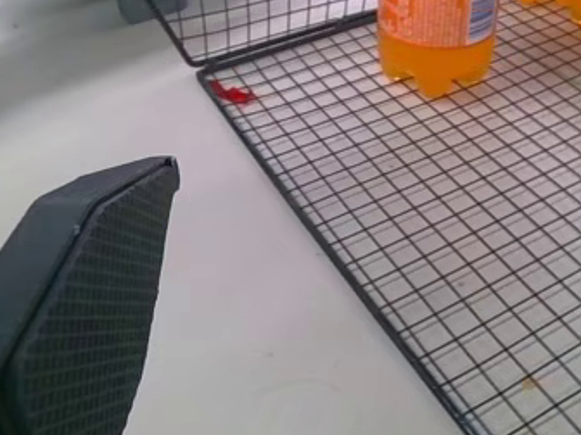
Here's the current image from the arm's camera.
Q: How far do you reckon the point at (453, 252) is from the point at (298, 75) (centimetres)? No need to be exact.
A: 16
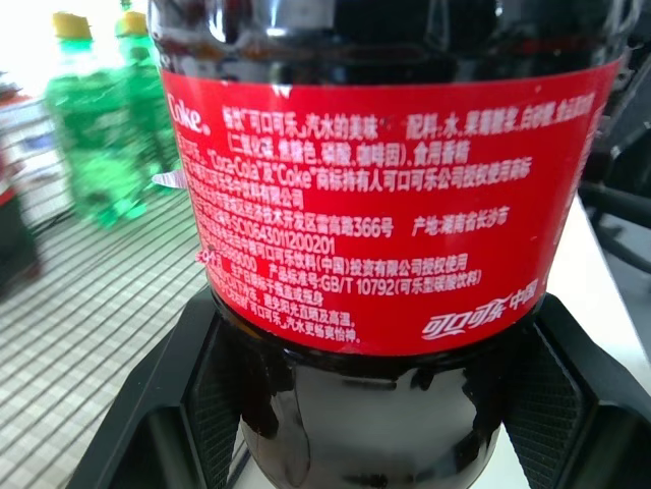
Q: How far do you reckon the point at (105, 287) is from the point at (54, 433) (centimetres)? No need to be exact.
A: 11
